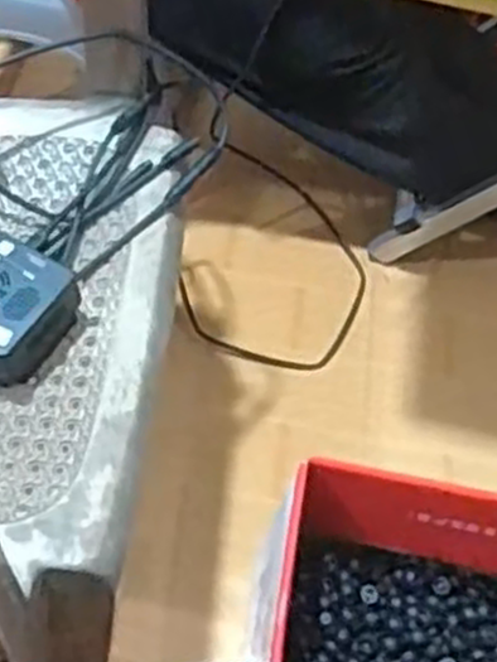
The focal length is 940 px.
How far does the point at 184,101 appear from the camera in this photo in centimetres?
77.9

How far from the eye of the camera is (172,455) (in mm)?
927

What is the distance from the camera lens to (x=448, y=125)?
101.8 centimetres

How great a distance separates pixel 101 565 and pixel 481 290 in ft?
2.194

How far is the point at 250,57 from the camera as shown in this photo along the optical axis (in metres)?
0.871

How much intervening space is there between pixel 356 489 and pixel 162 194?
266 millimetres

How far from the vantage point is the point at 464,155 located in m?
1.047

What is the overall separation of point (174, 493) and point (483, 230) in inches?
19.44

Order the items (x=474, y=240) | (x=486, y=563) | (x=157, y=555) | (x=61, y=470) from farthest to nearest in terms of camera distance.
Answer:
(x=474, y=240)
(x=157, y=555)
(x=486, y=563)
(x=61, y=470)

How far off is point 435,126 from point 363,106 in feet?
0.378

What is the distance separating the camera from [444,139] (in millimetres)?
1017

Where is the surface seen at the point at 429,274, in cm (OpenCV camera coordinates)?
(20.7, -6.6, 110.4)

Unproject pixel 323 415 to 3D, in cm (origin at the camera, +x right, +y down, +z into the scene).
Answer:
(7.6, 8.6, 99.3)

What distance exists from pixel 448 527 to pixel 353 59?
1.415 feet

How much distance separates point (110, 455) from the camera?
1.934 ft

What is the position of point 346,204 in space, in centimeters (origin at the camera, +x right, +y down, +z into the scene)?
(12.0, -15.5, 116.5)

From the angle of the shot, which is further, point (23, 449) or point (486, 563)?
point (486, 563)

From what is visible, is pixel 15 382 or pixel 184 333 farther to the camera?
pixel 184 333

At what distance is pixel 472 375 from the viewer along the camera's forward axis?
103.7 centimetres

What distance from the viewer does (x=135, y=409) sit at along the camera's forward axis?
24.12 inches

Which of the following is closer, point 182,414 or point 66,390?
point 66,390

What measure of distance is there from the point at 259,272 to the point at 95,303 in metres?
0.426

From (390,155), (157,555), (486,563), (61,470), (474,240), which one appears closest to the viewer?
(61,470)
